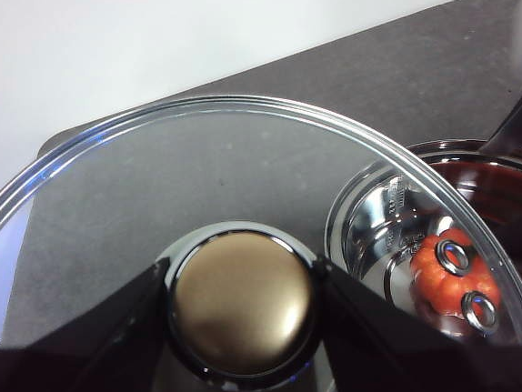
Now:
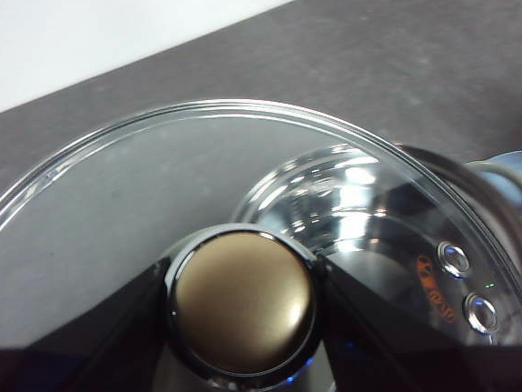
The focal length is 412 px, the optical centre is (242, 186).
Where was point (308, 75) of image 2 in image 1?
[407, 88]
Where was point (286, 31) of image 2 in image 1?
[386, 47]
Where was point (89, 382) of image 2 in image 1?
on the gripper
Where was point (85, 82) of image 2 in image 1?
[197, 87]
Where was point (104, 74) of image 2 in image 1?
[214, 81]
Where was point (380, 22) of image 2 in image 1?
[484, 41]
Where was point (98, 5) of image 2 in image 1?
[219, 19]
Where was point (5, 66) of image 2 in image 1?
[136, 70]
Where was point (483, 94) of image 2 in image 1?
out of view
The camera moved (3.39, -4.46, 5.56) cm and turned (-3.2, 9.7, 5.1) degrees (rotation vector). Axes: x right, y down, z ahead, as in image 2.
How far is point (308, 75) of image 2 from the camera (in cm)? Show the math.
Same point in image 1: (407, 88)
Lens distortion: small
With the camera's turn undone = (407, 88) rotated by (3.2, -9.7, -5.1) degrees = (323, 58)
Parallax in y = 58 - 75 = -17 px
Pixels from centre = 58 - 186 = -128 px
Depth = (focal length * move down - pixels from centre * move ahead) / parallax = (412 * (-4.46) - (-128) * 5.56) / (-17) = (-1837.52 - (-711.68)) / (-17) = -1125.84 / (-17) = 66.2 cm
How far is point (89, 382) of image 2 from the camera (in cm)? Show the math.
Same point in image 1: it moves with the camera, so can't triangulate
Estimated depth ≈ 7.4 cm
